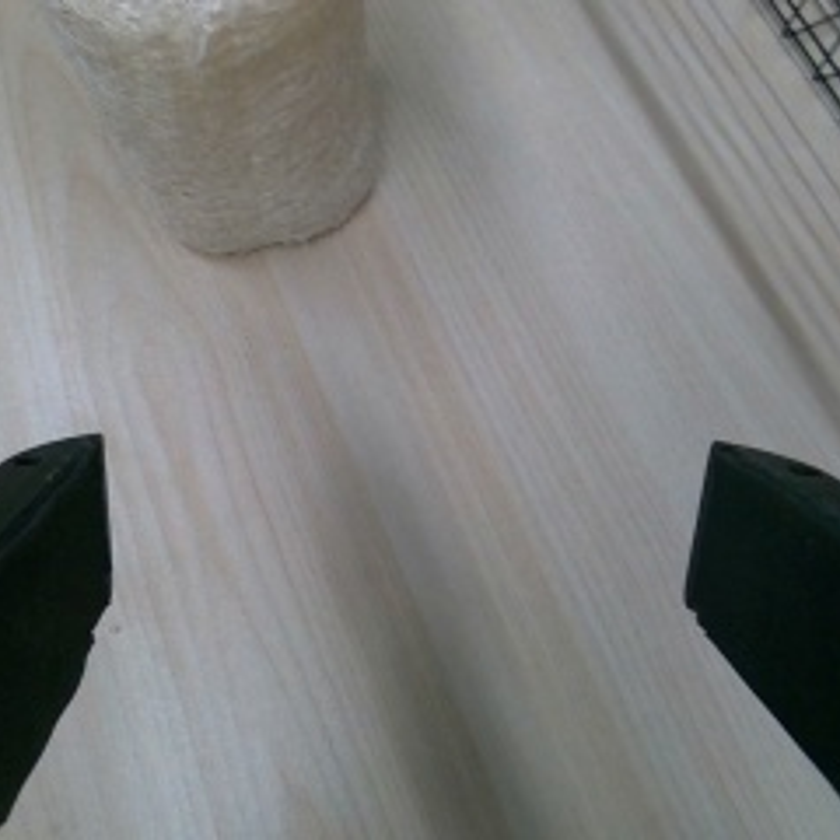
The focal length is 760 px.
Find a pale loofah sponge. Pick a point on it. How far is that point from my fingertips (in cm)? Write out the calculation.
Where the fingertips would meet: at (384, 464), depth ~ 11.2 cm
Pale loofah sponge: at (229, 85), depth ~ 13.1 cm
Forward = object depth - fingertip depth = 13.1 - 11.2 = 1.9 cm
Right of the fingertips ~ -2.5 cm
Down from the fingertips ~ -6.4 cm
Total distance = sqrt(forward**2 + right**2 + down**2) = sqrt(1.9**2 + (-2.5)**2 + (-6.4)**2) = 7.1 cm
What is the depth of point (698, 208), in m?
0.179
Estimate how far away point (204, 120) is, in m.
0.140
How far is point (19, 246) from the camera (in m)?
0.200
